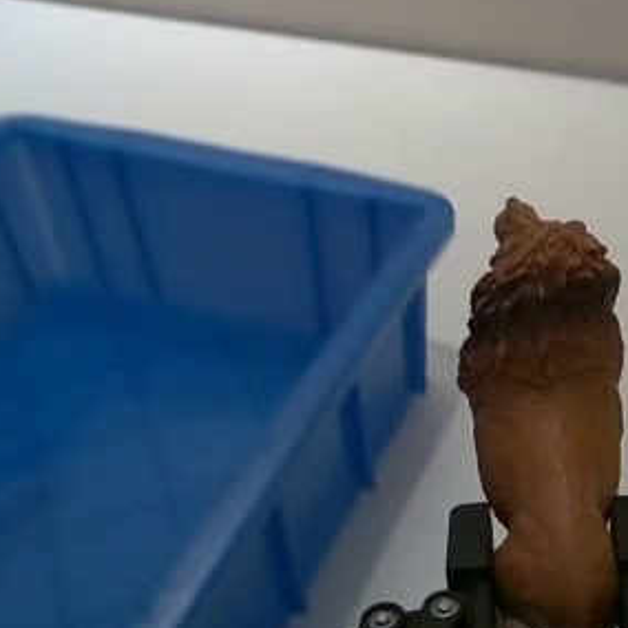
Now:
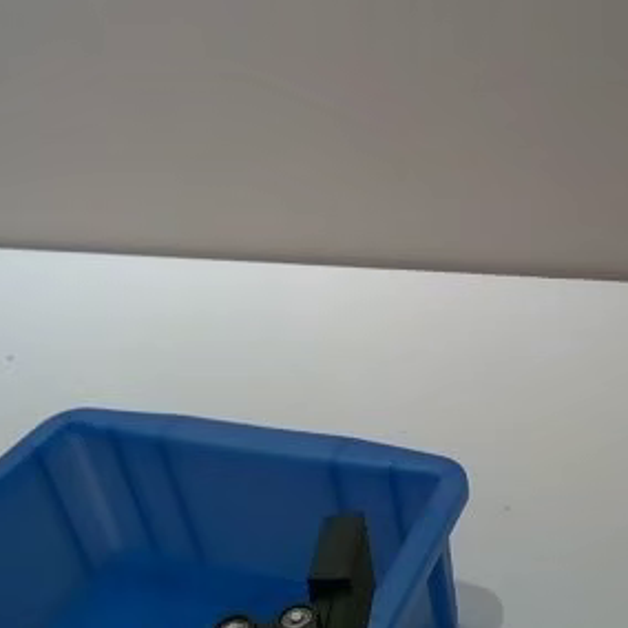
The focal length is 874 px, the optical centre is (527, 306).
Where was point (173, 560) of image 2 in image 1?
[125, 295]
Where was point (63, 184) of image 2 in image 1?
out of view
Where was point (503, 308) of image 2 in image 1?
[484, 92]
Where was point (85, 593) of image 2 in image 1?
[28, 318]
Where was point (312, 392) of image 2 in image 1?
[277, 153]
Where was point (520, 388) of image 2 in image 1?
[499, 168]
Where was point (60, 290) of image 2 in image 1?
out of view
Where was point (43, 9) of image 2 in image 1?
out of view
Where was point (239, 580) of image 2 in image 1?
[196, 319]
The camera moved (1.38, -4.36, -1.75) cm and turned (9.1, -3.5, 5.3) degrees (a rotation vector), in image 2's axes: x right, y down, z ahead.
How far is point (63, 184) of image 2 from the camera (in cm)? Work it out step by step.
In image 1: out of view, so can't triangulate
Depth by eye ≈ 63.5 cm
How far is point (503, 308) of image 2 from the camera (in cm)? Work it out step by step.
In image 1: (484, 92)
Lens distortion: small
Corrected for the turn = (484, 92) rotated by (-9.1, 3.5, -5.3) degrees = (525, 237)
Parallax in y = 237 − 308 = -71 px
Pixels from centre = 237 − 306 = -69 px
Depth = (focal length × move down − pixels from centre × move ahead) ÷ parallax = (874 × (-4.36) − (-69) × (-1.75)) ÷ (-71) = (-3810.64 − 120.75) ÷ (-71) = -3931.39 ÷ (-71) = 55.4 cm
